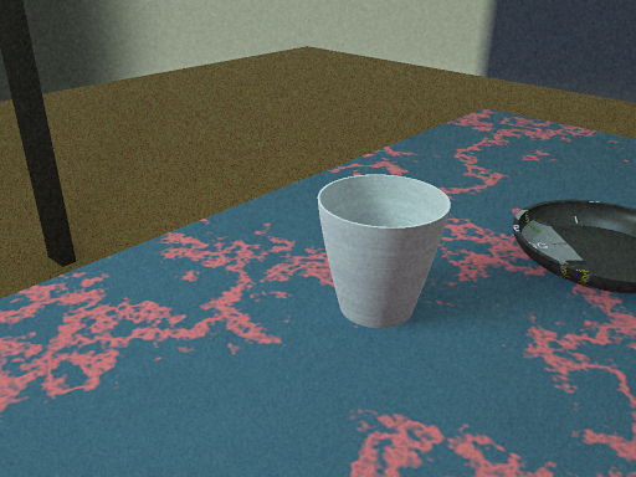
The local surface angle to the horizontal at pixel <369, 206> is 80°.
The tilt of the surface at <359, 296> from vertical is 13°.
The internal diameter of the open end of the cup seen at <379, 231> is 7.8 cm.
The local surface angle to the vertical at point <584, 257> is 90°.
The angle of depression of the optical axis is 28°.
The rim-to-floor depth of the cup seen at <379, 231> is 7.7 cm.
